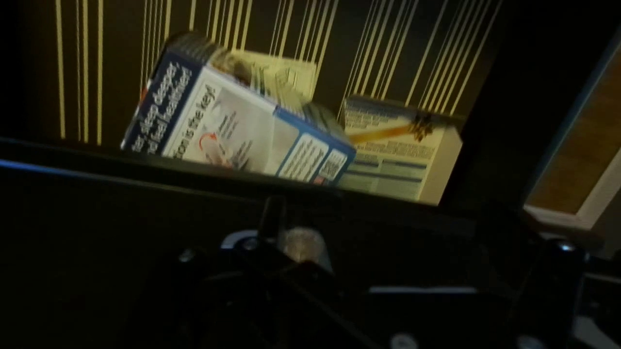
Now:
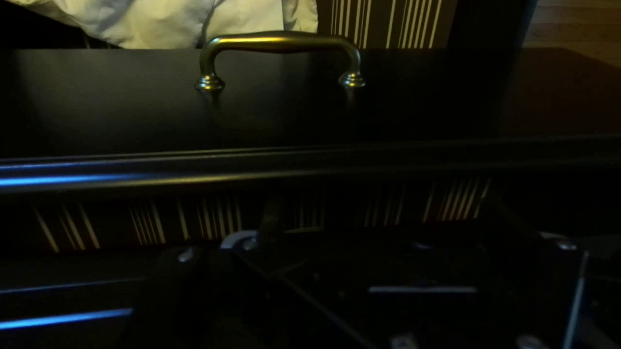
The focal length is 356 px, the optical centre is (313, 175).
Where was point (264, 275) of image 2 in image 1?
on the gripper
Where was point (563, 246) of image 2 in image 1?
on the gripper
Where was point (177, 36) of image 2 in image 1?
hidden
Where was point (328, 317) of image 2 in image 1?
on the gripper
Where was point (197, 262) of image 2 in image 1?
on the gripper
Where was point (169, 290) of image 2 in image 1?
on the gripper
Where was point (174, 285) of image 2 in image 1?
on the gripper
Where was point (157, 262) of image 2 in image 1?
on the gripper
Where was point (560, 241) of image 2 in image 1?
on the gripper
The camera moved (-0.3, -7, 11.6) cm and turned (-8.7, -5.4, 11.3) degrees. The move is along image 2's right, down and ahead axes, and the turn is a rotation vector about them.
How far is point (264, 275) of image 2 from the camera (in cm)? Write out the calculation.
Same point in image 1: it moves with the camera, so can't triangulate
Depth by eye ≈ 9.6 cm
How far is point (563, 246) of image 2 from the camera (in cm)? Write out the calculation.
Same point in image 1: it moves with the camera, so can't triangulate
Depth by eye ≈ 11.6 cm
